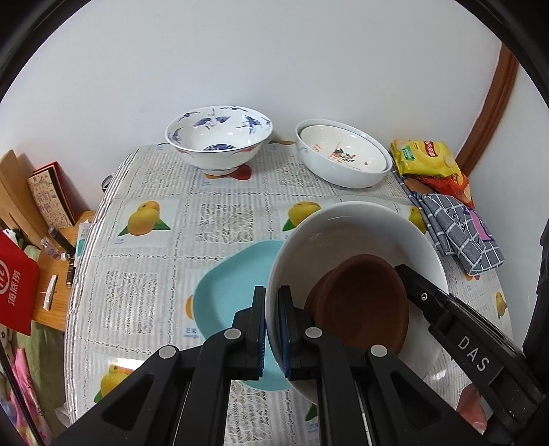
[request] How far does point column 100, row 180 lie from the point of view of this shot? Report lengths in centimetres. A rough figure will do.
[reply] Approximately 43 cm.
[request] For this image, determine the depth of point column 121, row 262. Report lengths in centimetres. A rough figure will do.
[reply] Approximately 23 cm.
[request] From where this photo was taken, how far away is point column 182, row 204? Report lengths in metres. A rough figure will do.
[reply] Approximately 0.30 m.
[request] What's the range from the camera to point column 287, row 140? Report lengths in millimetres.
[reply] Approximately 444 mm.
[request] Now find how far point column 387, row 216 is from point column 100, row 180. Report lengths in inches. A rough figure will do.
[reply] Approximately 25 in.
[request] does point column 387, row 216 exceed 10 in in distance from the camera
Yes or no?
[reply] No.
